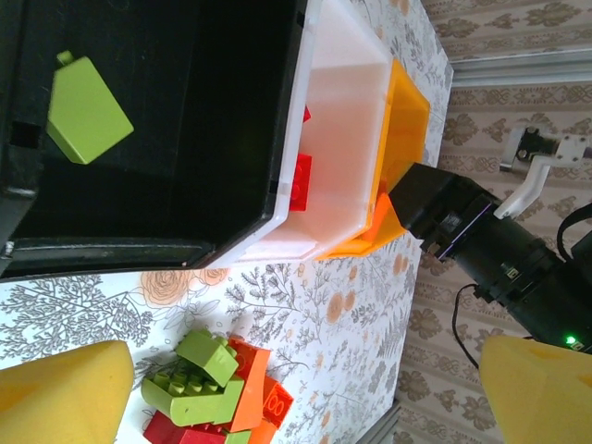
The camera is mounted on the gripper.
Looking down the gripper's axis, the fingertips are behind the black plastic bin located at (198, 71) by 16.8 centimetres.
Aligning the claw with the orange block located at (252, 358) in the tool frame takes 4.0 centimetres left and 14.9 centimetres down.
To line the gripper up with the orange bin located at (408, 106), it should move 11.1 centimetres right and 1.7 centimetres up.
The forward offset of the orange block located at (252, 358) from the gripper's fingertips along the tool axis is 13.9 centimetres.
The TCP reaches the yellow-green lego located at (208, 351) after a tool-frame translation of 6.4 centimetres left, 11.5 centimetres down and 11.3 centimetres forward.
